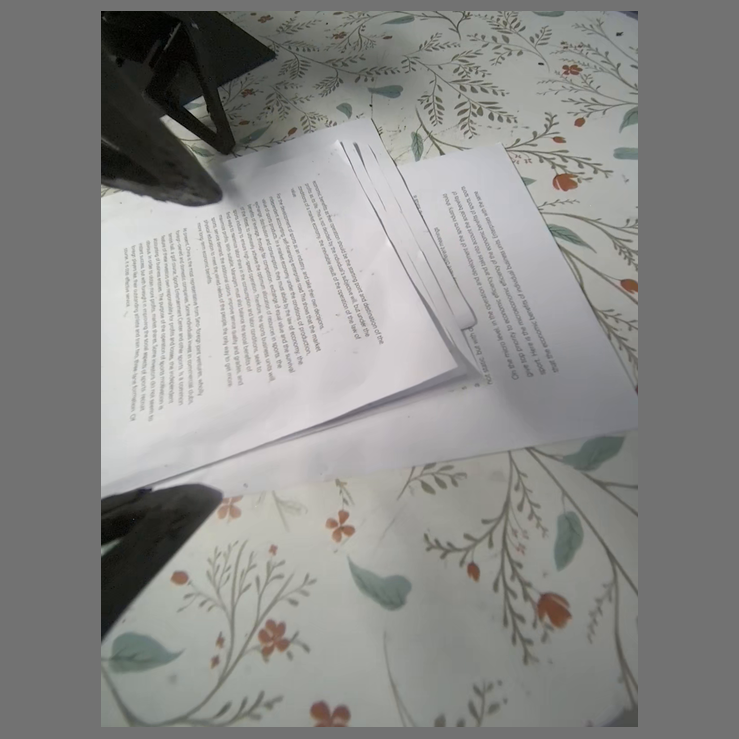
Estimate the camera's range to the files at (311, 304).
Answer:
19 centimeters.
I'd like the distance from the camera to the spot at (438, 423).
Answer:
16 centimeters.
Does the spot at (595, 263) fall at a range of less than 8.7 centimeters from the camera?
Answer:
No.
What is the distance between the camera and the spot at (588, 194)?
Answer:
19 centimeters.
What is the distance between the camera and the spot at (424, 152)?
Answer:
22 centimeters.
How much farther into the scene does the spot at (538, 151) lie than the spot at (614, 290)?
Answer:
4 centimeters.
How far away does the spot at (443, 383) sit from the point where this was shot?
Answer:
16 centimeters.
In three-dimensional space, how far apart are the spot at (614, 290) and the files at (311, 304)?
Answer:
17 centimeters.
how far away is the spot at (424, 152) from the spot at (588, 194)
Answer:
11 centimeters.
